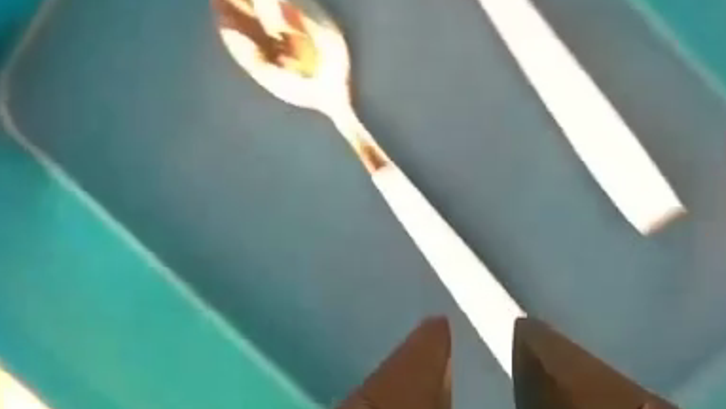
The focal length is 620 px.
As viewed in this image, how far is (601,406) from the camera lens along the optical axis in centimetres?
6.8

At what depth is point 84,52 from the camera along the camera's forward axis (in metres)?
0.21

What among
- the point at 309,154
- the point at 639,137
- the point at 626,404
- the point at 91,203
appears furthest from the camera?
the point at 91,203

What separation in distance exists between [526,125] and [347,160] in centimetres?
5.6

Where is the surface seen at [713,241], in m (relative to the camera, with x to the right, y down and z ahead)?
(0.106, 0.011, 0.175)

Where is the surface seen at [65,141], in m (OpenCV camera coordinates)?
(-0.099, -0.021, 0.217)

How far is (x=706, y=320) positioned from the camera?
0.18 meters

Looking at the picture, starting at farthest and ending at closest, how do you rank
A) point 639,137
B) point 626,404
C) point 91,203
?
point 91,203
point 639,137
point 626,404

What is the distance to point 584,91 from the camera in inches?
6.88

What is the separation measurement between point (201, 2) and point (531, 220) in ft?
0.40

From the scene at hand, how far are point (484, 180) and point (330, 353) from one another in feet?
0.27

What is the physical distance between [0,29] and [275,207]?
0.10m

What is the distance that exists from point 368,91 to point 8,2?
0.366 feet

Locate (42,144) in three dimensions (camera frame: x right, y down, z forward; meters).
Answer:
(-0.107, -0.020, 0.220)

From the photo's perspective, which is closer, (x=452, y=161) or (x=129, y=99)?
(x=452, y=161)

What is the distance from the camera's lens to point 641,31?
16.7cm

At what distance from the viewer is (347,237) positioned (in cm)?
20.2

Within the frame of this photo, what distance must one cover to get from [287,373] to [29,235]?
0.09m

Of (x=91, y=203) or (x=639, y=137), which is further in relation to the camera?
(x=91, y=203)

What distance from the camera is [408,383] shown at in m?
0.08

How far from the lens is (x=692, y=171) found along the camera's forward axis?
0.564 feet

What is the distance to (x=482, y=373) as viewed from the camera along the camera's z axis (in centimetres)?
20.3
